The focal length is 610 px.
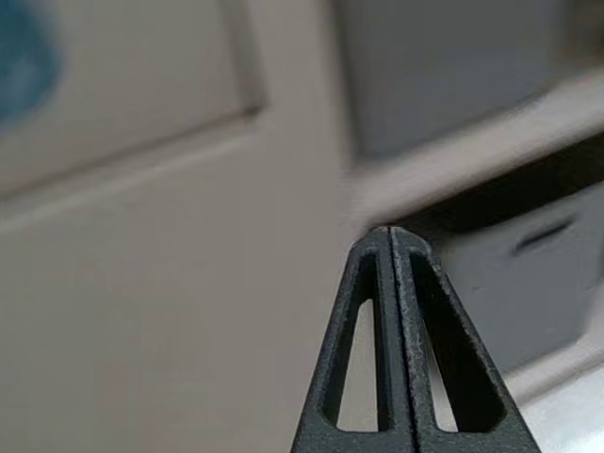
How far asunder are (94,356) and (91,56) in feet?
0.779

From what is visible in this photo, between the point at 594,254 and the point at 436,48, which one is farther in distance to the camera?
the point at 594,254

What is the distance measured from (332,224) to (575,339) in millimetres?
534

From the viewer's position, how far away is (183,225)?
0.452 m

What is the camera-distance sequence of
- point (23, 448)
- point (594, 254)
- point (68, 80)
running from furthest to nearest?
point (594, 254) > point (23, 448) > point (68, 80)

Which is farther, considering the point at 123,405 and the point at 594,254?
the point at 594,254

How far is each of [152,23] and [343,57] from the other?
6.92 inches

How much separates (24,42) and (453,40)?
0.335 m

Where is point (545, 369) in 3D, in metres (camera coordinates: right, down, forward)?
(0.344, 0.203, 0.836)

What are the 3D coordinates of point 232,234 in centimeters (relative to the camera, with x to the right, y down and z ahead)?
(-5.3, 0.7, 47.2)

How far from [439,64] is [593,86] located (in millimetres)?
213

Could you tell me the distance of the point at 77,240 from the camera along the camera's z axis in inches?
16.89

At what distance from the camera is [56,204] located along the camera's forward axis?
1.348 feet

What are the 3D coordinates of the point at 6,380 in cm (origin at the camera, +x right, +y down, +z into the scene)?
(-22.7, 11.9, 47.4)

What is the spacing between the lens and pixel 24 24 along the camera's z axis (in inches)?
13.97

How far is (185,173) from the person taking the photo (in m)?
0.431

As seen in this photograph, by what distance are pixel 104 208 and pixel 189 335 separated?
0.469 ft

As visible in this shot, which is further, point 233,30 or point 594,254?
point 594,254

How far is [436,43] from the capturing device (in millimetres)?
522

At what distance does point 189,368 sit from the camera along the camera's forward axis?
53.5 cm

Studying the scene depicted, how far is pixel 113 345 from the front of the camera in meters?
0.490

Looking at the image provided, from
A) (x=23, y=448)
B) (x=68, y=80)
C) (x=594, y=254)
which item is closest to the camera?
(x=68, y=80)

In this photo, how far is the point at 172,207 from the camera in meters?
0.442
